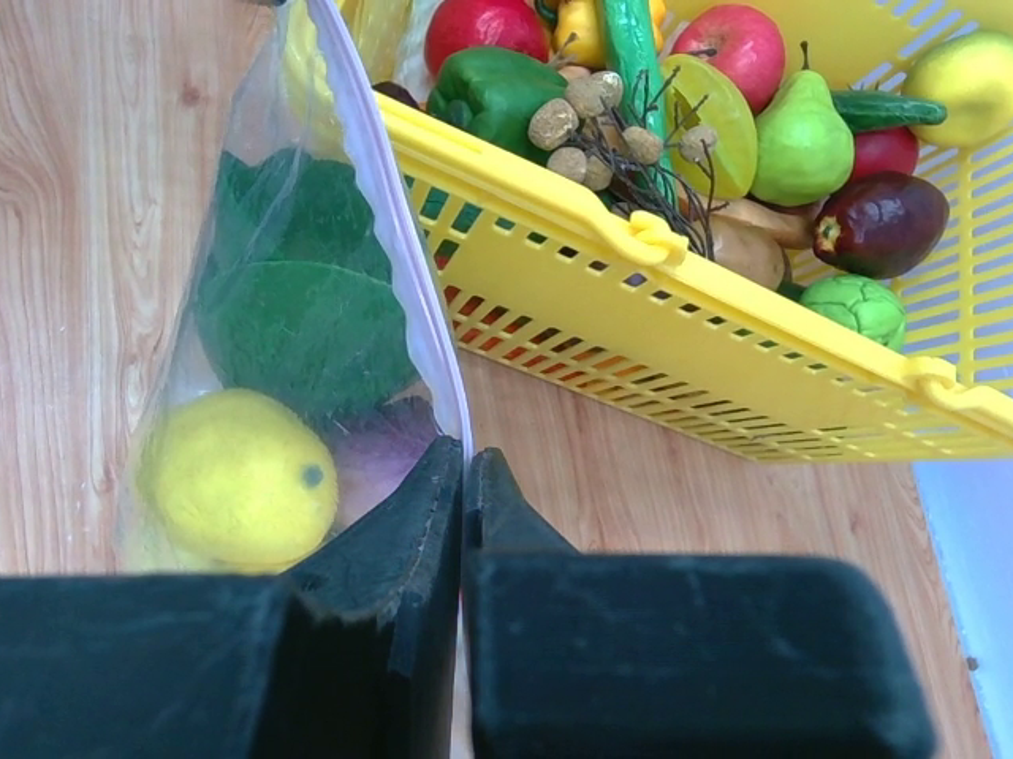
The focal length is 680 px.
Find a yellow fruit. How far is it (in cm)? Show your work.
Pixel: (238, 483)
Edge pixels: (207, 557), (274, 400)
Size in the image = √((274 - 207)² + (557 - 400)²) = 171 px
Physical size ≈ 5.6 cm
Depth = focal length · physical size / size in the image = 680 · 5.6 / 171 = 22.3 cm
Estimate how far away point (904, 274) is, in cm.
49.2
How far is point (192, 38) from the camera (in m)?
0.46
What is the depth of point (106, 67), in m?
0.44
